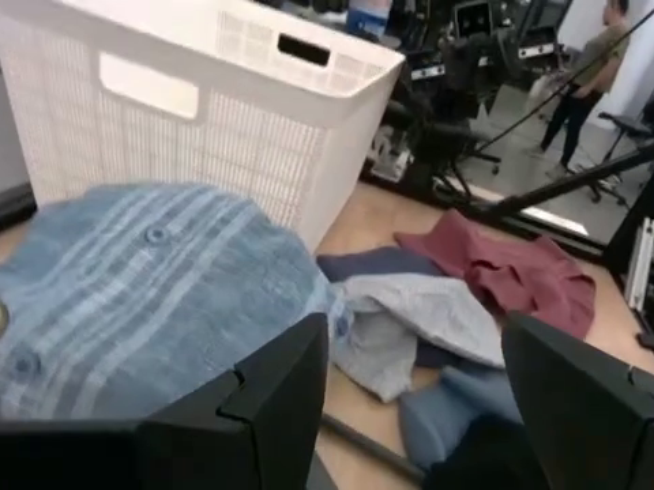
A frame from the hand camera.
Q1. Which side edge of the frame is the towel located at 109,300 farthest from: left or right?
A1. Right.

Q2. Were the photo reflected across its vertical midline, where would the towel located at 109,300 end up, left or right?
A2. Right.

